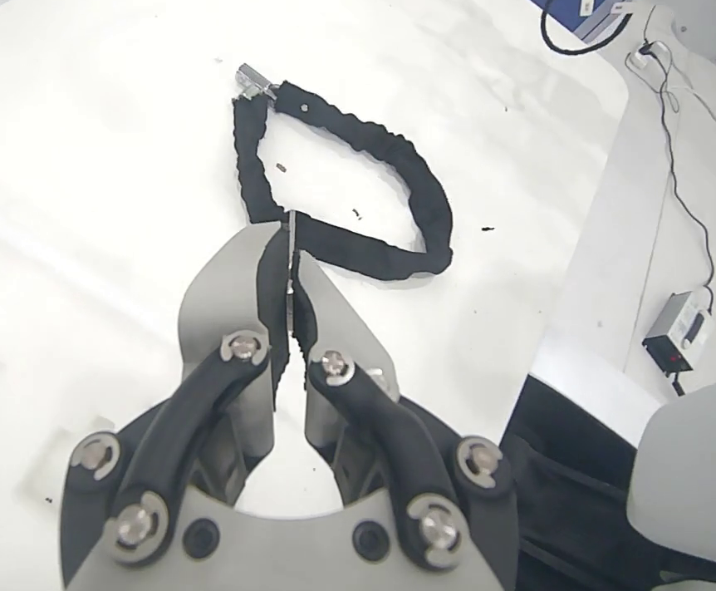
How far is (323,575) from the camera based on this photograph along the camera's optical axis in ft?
0.190

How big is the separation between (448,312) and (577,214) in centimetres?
22.5

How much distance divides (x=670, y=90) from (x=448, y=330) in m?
2.487

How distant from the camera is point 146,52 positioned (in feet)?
1.083

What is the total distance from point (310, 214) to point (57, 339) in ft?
0.717

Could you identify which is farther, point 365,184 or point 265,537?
point 365,184

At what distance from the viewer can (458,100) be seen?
46.8 cm

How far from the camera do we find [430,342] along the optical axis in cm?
36.1

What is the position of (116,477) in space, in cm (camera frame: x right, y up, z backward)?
(-4.3, -3.3, -6.7)

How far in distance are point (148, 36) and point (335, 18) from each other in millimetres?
216

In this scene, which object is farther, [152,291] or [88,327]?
[152,291]

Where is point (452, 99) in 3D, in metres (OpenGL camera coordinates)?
(0.111, 0.228, -0.465)

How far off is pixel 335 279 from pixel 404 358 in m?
0.086

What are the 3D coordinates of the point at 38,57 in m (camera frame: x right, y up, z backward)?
(-0.281, 0.211, -0.287)

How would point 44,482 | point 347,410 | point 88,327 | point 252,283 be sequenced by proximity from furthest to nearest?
point 88,327 > point 44,482 > point 252,283 > point 347,410

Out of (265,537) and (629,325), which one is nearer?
(265,537)

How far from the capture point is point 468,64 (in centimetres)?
49.5

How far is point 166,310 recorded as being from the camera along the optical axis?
279 millimetres

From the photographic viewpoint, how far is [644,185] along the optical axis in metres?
1.717

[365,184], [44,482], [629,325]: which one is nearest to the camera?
[44,482]

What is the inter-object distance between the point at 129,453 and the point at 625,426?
0.868 m

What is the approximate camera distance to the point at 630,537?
26.67 inches

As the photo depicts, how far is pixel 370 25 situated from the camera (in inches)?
17.82
